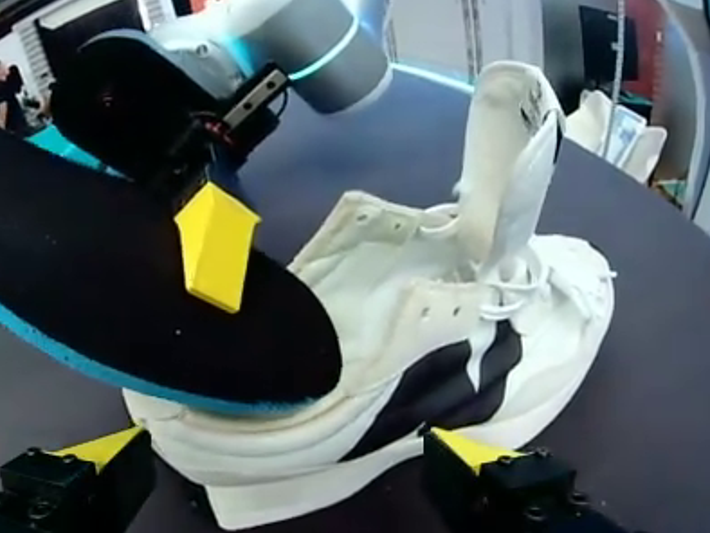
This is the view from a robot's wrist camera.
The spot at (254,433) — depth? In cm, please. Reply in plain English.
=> The estimated depth of the spot at (254,433) from the camera is 12.0 centimeters.
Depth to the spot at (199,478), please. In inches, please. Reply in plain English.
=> The distance from the camera to the spot at (199,478) is 5.0 inches.
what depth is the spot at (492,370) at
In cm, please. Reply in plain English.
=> From the viewpoint of this photo, the spot at (492,370) is 15.8 centimeters away.
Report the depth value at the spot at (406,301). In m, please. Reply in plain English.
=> Along the camera's viewing axis, the spot at (406,301) is 0.124 meters out.
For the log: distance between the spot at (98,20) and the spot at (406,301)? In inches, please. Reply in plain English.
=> The spot at (98,20) and the spot at (406,301) are 296.6 inches apart.
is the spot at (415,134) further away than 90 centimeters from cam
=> Nope
